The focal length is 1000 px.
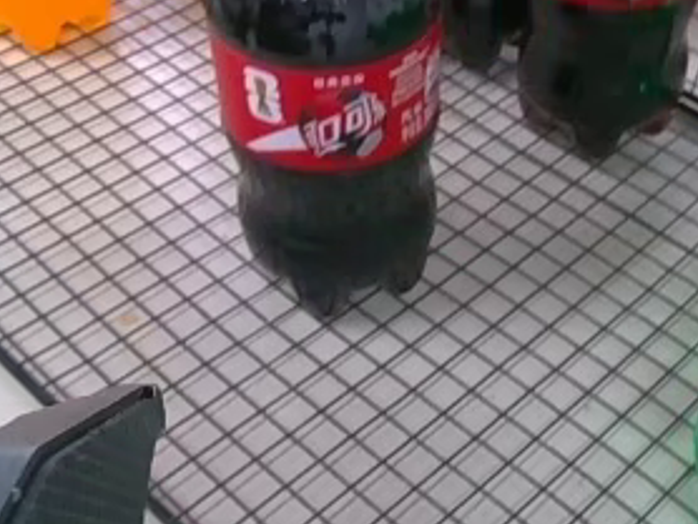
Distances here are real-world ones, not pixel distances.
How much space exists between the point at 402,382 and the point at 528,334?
0.04m

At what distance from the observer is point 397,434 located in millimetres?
284

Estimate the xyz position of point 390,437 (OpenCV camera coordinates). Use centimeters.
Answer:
(1.2, 5.1, 28.4)

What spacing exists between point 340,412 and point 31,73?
215mm

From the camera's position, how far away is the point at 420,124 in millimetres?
288

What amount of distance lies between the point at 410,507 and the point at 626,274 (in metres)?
0.12

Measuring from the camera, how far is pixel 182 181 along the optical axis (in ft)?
1.20

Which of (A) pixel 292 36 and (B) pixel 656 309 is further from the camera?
(B) pixel 656 309

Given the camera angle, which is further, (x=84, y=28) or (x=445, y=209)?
(x=84, y=28)

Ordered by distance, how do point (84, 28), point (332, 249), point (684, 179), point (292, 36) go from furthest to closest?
point (84, 28) → point (684, 179) → point (332, 249) → point (292, 36)

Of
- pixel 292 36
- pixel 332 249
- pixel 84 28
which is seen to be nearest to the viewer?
pixel 292 36

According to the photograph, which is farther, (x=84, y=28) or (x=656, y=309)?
(x=84, y=28)

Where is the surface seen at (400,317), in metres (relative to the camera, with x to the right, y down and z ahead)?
(0.017, 0.018, 0.317)

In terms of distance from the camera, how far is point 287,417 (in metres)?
0.29

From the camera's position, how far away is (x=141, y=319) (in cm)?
31.8

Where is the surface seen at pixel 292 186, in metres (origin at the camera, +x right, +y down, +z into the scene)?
(-0.015, -0.021, 0.288)

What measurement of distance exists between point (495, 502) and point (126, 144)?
0.660 feet

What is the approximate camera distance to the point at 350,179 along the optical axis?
28.5 cm

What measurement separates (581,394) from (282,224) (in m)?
0.10

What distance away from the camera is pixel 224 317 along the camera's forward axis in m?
0.32

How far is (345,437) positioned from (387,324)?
46 mm

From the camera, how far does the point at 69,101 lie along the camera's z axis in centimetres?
40.4

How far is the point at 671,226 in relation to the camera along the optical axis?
0.35 m
